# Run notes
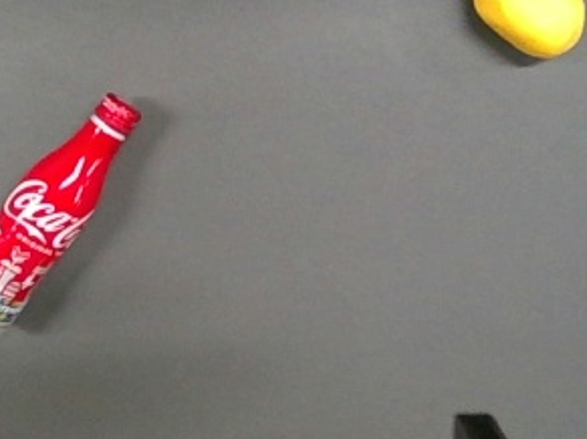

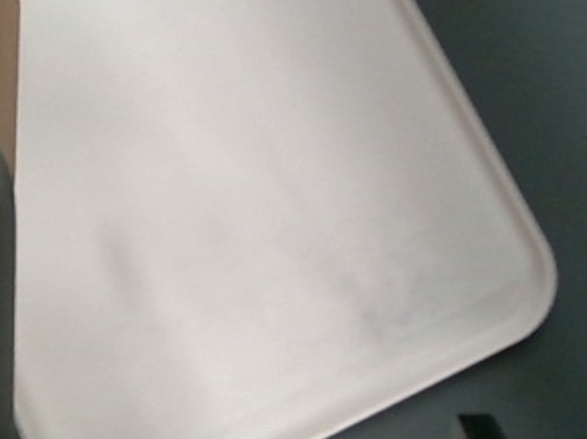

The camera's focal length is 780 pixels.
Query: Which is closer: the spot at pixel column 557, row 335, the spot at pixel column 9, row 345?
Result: The spot at pixel column 9, row 345.
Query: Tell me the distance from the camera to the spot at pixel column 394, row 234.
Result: 404 millimeters from the camera.
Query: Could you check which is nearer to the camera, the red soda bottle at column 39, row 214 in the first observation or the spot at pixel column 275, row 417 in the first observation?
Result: Pretty sure it's the red soda bottle at column 39, row 214 in the first observation.
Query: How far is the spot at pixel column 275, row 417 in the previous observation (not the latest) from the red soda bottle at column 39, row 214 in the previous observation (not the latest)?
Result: I get 234 millimeters.
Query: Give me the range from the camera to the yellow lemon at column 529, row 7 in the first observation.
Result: Roughly 508 millimeters from the viewpoint.
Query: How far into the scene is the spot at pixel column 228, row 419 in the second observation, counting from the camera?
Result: Approximately 397 millimeters.
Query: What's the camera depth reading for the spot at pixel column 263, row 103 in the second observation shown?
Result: It's about 411 millimeters away.
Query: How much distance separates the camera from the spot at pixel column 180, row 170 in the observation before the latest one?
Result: Estimated at 558 millimeters.
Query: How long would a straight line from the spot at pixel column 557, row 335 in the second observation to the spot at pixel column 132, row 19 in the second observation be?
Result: My estimate is 277 millimeters.
